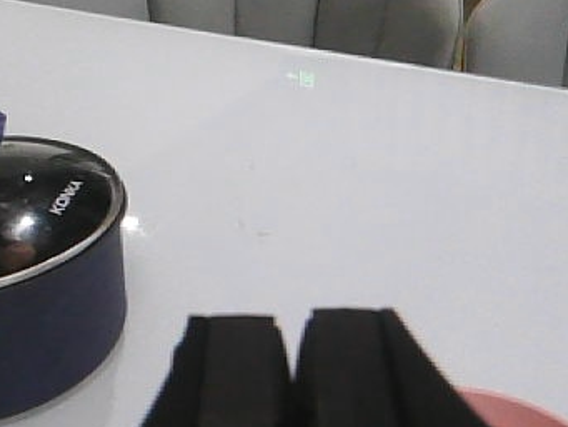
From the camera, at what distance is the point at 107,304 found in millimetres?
458

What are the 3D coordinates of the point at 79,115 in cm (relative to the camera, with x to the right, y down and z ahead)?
(-19.8, -9.4, 78.7)

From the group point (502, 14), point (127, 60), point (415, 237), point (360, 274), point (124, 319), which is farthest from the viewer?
point (502, 14)

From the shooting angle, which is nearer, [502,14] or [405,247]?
[405,247]

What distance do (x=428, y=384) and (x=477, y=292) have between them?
0.461 meters

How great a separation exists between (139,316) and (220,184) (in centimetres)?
18.2

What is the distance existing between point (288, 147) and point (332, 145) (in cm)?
3.9

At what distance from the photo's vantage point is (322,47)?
1274 millimetres

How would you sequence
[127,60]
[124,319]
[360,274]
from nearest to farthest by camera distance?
[124,319] → [360,274] → [127,60]

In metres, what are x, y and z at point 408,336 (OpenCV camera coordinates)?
(0.016, 0.016, 0.107)

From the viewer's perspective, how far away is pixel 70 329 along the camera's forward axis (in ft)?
1.420

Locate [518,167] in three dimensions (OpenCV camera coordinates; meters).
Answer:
(0.199, -0.039, 0.697)

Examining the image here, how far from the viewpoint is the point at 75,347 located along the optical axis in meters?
0.442

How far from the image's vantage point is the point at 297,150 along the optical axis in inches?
28.48

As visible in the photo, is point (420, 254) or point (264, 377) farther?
point (420, 254)

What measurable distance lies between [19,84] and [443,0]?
1.832 feet

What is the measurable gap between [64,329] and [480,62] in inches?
30.84

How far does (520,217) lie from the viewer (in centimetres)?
62.5

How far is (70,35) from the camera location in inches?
39.31

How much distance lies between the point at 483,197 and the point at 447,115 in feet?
0.534

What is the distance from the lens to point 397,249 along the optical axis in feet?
1.917

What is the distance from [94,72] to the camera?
2.922 feet
